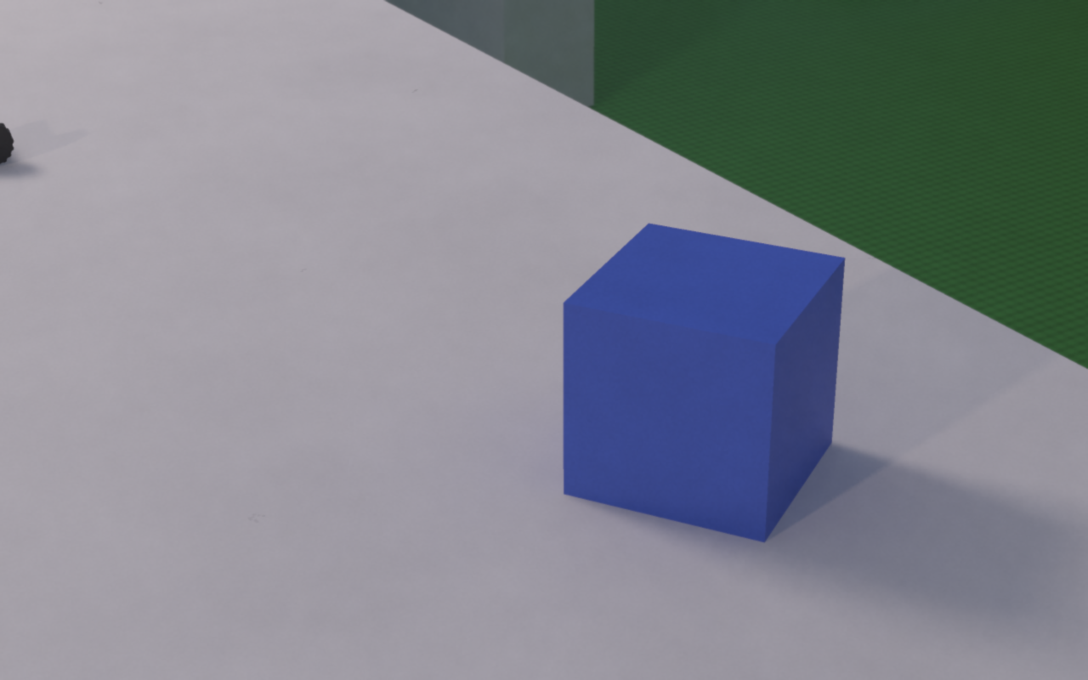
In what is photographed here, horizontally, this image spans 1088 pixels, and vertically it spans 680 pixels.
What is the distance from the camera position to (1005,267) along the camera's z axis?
2.299m

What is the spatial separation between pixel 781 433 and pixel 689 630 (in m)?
0.047

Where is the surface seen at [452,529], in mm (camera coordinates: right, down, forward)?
(-19, 39, 385)

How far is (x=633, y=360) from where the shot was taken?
375mm

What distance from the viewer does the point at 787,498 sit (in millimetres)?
390

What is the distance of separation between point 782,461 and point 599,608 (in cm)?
5.1

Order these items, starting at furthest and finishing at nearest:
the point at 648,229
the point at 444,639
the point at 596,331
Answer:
the point at 648,229 > the point at 596,331 > the point at 444,639

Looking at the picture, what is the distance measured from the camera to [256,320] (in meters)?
0.474

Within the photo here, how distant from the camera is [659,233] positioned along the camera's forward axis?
0.408 metres

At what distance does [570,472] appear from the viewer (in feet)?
1.293

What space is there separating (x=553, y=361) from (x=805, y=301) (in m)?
0.092

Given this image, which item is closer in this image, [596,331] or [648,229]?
[596,331]

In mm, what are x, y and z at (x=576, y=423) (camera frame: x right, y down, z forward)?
(7, 17, 388)

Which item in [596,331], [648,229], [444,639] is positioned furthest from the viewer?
[648,229]

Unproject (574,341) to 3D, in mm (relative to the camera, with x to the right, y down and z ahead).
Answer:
(6, 0, 380)

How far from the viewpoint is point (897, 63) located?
301.2 cm

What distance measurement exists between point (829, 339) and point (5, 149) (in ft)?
0.952

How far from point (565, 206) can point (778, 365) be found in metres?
0.186

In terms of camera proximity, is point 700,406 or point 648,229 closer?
point 700,406

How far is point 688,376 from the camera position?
1.218ft

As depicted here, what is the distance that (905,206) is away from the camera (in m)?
2.476

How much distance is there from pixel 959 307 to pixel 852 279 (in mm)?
30
